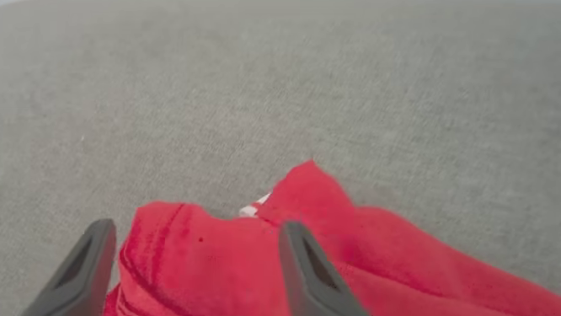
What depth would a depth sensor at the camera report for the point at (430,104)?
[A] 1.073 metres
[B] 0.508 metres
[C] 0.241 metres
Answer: C
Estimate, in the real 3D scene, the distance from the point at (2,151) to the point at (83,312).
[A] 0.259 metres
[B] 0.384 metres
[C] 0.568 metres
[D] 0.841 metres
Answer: A
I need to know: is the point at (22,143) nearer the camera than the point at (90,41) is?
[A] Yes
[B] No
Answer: A
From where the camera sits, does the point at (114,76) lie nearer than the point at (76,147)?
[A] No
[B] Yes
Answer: A
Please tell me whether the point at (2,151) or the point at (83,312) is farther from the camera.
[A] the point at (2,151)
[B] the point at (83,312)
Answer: A
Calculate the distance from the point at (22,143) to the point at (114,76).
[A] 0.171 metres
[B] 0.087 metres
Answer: B
